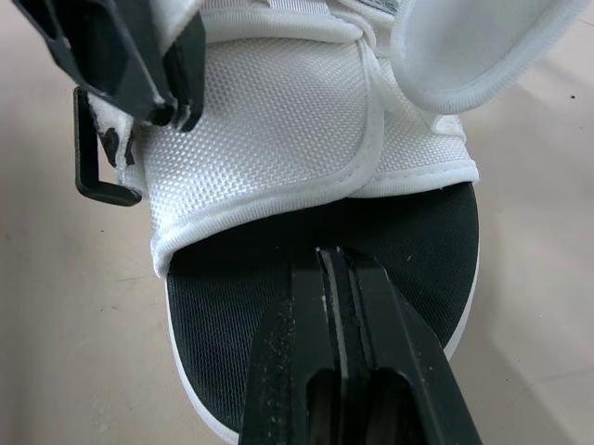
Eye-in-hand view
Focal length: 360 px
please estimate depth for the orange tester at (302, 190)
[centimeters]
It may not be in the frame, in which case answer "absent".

absent

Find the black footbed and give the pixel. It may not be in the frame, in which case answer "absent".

(223, 296)

